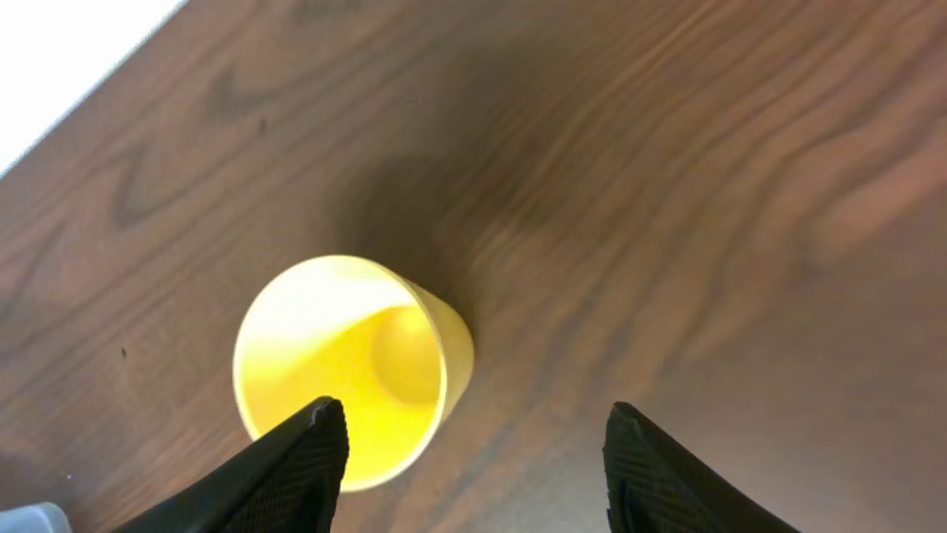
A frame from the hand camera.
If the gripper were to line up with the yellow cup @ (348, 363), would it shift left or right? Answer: left
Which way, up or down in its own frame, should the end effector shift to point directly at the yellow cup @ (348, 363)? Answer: down
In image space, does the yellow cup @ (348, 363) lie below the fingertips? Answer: no
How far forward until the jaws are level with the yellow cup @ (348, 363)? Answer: approximately 0.108 m
